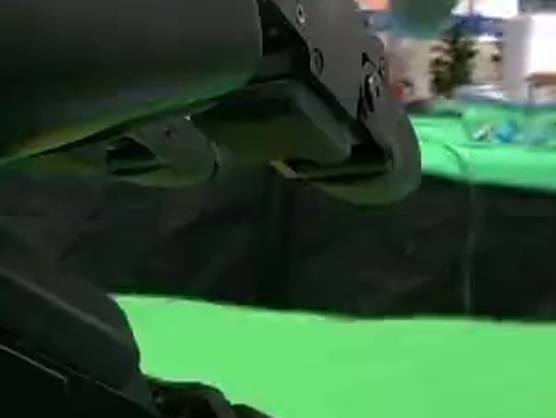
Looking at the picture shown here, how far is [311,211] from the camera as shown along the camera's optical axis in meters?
0.880

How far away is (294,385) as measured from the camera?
0.451 meters

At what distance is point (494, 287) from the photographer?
2.939 feet

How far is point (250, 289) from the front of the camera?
900 millimetres

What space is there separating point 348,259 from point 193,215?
196 mm

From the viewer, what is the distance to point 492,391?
0.448 metres

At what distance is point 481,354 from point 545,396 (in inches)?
2.89

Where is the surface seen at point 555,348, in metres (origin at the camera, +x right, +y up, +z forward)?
(0.203, -0.103, 0.526)

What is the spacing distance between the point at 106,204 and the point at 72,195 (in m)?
0.041

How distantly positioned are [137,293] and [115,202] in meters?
0.116

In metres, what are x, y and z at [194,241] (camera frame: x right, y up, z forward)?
(-0.101, -0.041, 0.889)

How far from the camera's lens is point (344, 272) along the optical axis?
0.893 meters

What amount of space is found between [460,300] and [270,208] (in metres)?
0.262

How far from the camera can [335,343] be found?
527mm

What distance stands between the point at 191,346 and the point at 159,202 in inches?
15.39

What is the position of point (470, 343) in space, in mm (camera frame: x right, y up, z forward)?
(142, -100, 533)

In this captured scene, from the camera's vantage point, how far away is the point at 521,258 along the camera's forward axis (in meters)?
0.890

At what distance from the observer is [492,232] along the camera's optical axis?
885 mm
